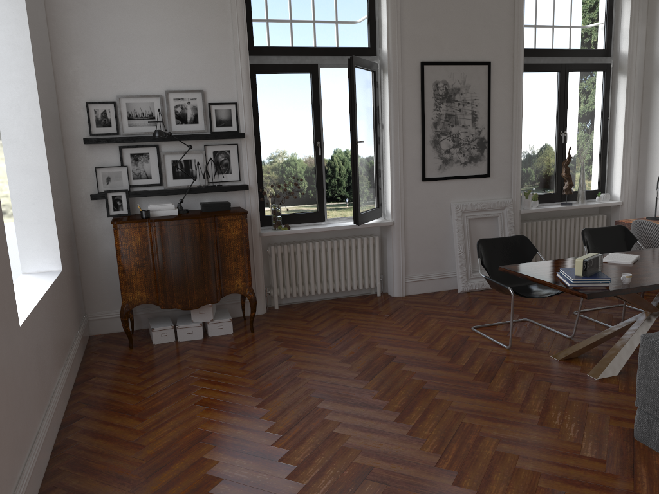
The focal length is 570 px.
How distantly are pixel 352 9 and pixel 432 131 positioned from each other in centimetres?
161

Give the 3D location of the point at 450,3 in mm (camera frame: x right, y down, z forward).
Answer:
(1339, -2842, 6333)

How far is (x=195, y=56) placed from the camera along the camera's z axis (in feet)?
18.5

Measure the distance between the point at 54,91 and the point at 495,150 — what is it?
15.7 feet

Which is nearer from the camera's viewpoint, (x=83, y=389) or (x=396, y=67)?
(x=83, y=389)

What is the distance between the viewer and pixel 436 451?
333 centimetres

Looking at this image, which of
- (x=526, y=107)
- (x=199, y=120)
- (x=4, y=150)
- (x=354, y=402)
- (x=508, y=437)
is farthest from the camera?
(x=526, y=107)

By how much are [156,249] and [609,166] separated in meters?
5.98

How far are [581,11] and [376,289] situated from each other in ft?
14.2

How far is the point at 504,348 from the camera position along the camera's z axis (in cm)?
493

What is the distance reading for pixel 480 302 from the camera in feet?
20.8

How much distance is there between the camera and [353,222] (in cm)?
614

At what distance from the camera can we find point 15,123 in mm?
4390

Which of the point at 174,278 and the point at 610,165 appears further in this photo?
the point at 610,165

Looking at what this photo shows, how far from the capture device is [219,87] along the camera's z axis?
18.9 feet

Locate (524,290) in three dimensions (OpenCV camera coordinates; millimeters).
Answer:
(1772, 281, 5178)

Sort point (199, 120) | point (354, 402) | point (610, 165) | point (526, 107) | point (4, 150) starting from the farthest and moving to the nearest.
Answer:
1. point (610, 165)
2. point (526, 107)
3. point (199, 120)
4. point (4, 150)
5. point (354, 402)

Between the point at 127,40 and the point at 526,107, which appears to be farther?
the point at 526,107

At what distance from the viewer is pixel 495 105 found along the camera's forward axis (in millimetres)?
6717

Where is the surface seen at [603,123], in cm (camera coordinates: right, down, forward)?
(362, -179, 752)

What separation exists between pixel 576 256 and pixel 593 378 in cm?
372

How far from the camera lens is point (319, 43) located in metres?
6.26

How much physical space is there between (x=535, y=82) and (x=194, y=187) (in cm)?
443
